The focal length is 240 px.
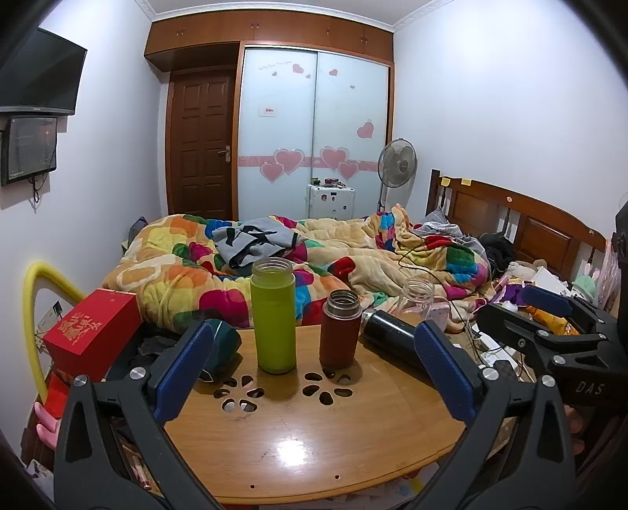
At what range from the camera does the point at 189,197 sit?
259.4 centimetres

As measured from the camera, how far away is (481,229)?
49.72 inches

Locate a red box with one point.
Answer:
(92, 330)

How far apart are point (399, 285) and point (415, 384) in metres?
0.50

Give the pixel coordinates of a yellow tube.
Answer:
(29,314)

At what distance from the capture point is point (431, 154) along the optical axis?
169.6 cm

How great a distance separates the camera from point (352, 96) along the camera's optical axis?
2.01 meters

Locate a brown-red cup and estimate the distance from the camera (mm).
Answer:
(340,328), 336 mm

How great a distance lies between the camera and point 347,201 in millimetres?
1948

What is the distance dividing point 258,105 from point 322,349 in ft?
7.26

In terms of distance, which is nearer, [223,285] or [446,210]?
[223,285]

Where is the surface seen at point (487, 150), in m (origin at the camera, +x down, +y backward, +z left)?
(-0.660, -1.138, -1.100)

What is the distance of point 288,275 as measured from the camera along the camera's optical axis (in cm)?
31.4

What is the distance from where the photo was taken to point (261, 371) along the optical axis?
0.36 m

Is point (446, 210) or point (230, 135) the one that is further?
point (230, 135)

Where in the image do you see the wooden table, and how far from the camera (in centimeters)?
(314,443), 23.7 centimeters

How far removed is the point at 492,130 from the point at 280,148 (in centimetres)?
178.5

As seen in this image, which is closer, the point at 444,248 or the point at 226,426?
the point at 226,426

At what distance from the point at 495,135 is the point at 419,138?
84.1cm

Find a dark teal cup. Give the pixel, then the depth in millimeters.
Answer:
(222, 345), 330 millimeters

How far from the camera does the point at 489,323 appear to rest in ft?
0.60

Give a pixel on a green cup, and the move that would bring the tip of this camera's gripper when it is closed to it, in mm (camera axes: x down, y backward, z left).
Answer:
[274, 316], offset (50, -185, 54)

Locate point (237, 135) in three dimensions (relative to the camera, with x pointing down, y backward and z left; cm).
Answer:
(-106.9, -191.8, 69.5)
